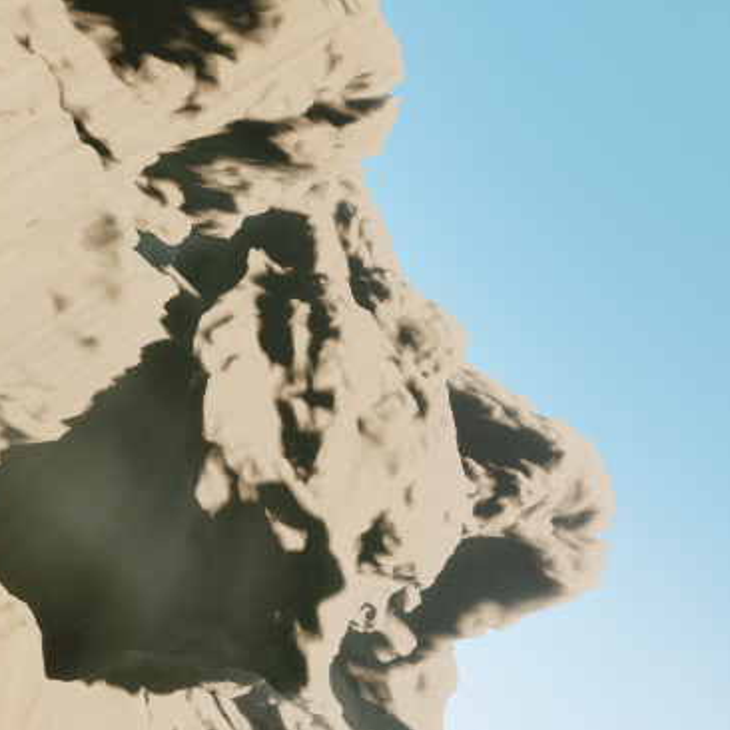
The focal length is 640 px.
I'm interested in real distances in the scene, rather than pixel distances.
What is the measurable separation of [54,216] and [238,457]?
1659cm

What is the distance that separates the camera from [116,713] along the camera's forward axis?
4507 cm

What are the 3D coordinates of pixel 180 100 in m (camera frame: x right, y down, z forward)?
(-9.78, -14.10, 31.60)

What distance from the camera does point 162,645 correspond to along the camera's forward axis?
36.8 m

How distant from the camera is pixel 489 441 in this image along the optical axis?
6844cm

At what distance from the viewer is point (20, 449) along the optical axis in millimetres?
32458

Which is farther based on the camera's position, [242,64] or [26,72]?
[242,64]

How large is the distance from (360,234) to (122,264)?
35.4 m

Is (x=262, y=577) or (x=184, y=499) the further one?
(x=184, y=499)

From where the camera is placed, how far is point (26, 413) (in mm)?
30627

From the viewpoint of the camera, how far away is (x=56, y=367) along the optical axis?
30.7 meters

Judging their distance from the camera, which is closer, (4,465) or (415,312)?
(4,465)

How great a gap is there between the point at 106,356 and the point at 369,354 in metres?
22.6

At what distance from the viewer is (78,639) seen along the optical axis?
3378 cm

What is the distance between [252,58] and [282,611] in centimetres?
2898

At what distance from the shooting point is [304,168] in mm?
40693

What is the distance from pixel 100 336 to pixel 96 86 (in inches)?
489

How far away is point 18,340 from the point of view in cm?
2899

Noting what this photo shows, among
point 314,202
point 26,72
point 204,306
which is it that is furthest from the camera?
point 314,202

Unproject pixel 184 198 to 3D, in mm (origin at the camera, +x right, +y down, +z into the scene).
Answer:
(-13457, -12489, 45057)

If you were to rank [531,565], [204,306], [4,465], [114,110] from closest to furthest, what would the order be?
[114,110] → [4,465] → [204,306] → [531,565]

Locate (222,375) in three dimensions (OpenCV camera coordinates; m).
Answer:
(-8.77, 0.55, 38.18)

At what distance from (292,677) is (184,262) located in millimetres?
34670
